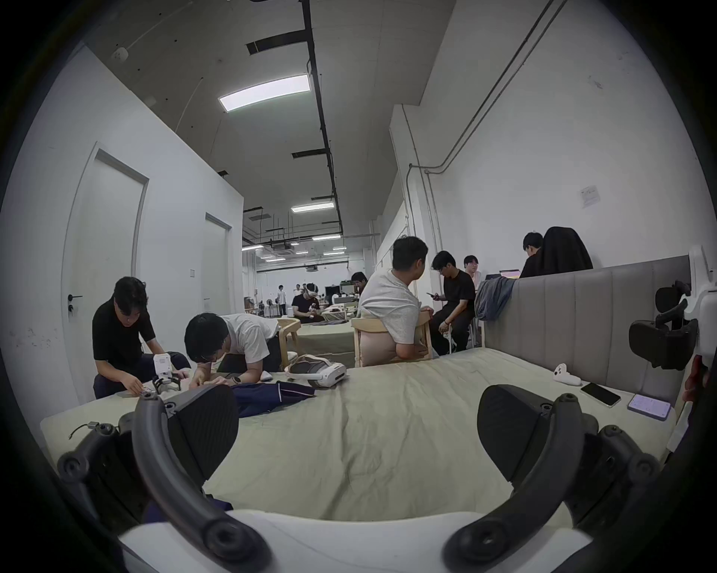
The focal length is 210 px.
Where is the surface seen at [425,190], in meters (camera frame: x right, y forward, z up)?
(1.347, 3.874, 1.960)

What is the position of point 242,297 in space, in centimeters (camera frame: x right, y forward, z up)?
(-222.8, 369.0, -20.1)

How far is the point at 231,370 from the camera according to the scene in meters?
1.132

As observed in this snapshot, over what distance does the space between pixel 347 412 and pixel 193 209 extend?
3125 mm

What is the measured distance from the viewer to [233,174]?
5.405m

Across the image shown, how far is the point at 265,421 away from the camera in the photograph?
1.822ft

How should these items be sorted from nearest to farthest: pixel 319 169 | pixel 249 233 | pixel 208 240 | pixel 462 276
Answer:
pixel 462 276 → pixel 208 240 → pixel 319 169 → pixel 249 233

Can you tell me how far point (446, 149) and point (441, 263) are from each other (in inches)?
112.23

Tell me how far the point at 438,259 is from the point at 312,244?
606.3cm

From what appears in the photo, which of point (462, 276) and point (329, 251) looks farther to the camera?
point (329, 251)

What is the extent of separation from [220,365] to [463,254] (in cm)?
389.3

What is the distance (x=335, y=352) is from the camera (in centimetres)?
208.7

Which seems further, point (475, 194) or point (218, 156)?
point (218, 156)

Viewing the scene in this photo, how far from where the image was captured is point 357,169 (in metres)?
6.284

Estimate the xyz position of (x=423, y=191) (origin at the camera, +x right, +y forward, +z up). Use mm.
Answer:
(1306, 3879, 1934)

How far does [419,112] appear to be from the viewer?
3.900 meters

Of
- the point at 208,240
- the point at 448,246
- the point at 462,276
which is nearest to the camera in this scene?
the point at 462,276

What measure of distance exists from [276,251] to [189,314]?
220.50 inches

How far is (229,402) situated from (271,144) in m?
6.400

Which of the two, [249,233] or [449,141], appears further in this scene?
[249,233]

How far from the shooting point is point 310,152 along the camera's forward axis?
17.331 ft

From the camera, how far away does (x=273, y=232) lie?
7821mm

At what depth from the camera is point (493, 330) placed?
100.4cm
